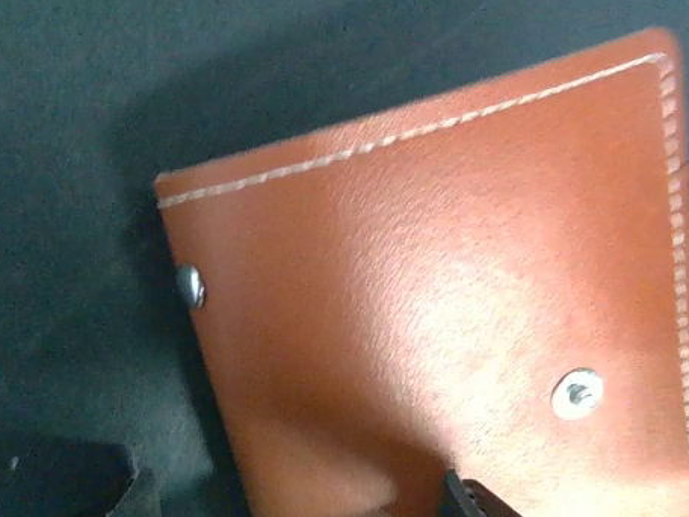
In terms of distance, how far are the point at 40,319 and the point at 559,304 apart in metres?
0.08

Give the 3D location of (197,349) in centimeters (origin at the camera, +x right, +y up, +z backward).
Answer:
(-2.3, -1.5, -9.2)

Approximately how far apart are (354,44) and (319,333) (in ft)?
0.17

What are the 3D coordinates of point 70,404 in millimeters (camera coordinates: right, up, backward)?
(-40, -21, -83)

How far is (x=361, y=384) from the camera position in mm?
86

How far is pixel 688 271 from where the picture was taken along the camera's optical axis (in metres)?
0.10

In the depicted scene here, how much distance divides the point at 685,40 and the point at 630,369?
8.9 centimetres

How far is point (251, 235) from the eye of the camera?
0.258 feet

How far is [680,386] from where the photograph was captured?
3.97 inches

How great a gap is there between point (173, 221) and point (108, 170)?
0.01 m

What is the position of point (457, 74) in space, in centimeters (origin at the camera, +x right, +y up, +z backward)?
(2.0, 3.4, -11.4)

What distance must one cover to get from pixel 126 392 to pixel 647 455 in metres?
0.09

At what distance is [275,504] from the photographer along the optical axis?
8.8cm

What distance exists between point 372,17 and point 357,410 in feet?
0.21

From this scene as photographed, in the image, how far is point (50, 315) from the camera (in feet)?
0.27

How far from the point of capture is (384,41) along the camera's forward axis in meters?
0.10

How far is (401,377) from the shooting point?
8.7 centimetres

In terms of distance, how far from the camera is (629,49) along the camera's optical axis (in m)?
0.09
